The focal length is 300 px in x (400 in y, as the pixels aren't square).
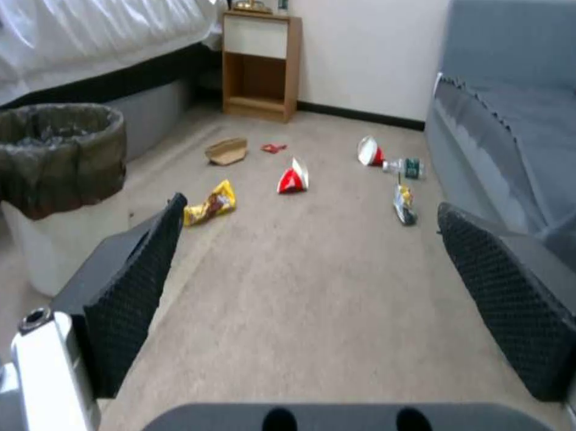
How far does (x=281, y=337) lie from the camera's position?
1.904 ft

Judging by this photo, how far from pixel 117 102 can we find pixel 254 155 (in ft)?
1.74

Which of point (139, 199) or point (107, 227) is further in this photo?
point (139, 199)

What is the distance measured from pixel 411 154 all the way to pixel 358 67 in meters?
0.55

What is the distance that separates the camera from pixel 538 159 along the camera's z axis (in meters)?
0.53

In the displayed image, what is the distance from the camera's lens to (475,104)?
2.826 ft

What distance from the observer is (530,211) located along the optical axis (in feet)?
1.58

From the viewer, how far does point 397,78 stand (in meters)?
1.71

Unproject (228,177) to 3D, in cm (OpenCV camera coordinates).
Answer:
(-22.3, -10.5, 110.5)

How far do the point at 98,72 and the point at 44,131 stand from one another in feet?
1.18

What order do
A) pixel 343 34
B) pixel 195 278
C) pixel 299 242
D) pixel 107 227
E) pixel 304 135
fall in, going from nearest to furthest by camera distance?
pixel 107 227, pixel 195 278, pixel 299 242, pixel 304 135, pixel 343 34

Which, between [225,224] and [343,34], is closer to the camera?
[225,224]

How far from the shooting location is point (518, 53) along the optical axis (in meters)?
1.34

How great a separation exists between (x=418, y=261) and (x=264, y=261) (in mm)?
419

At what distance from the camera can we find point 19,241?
1.820 ft

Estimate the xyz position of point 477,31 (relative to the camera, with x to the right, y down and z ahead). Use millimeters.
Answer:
(897, -656, 1383)

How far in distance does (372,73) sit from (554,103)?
950 millimetres

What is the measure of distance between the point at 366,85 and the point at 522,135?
1.25 meters

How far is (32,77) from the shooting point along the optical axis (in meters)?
0.74

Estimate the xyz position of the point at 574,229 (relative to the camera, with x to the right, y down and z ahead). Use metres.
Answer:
(0.399, 0.015, 0.406)

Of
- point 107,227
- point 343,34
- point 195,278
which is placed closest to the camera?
point 107,227

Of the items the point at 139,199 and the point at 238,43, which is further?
the point at 238,43

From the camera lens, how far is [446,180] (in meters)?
1.12
